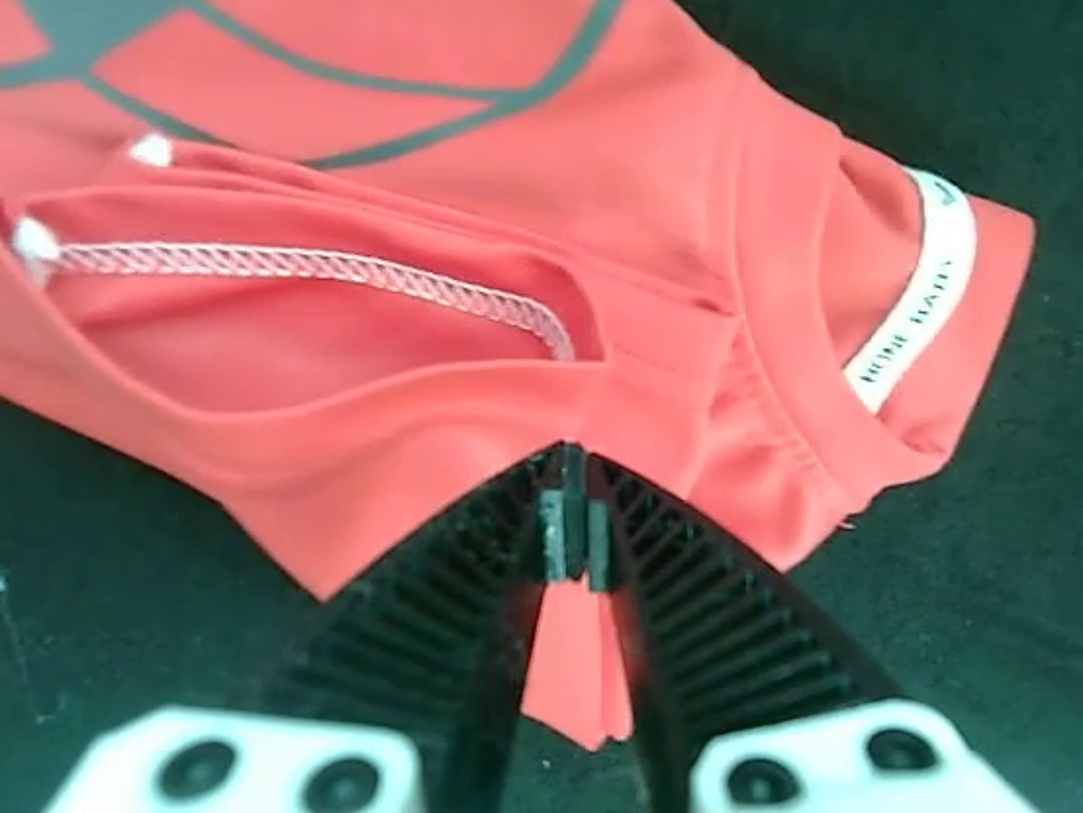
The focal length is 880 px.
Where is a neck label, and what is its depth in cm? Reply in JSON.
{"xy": [915, 310], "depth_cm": 15.3}
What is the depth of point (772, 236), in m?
0.149
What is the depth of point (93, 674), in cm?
19.7
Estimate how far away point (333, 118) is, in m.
0.149
